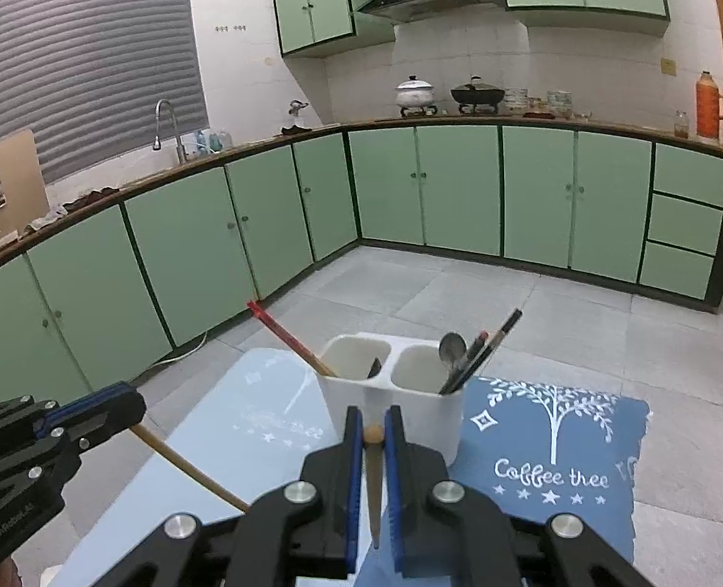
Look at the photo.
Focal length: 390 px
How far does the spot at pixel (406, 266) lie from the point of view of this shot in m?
2.13 m.
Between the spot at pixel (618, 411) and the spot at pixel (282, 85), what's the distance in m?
2.70 m.
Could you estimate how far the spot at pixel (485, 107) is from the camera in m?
1.91 m.
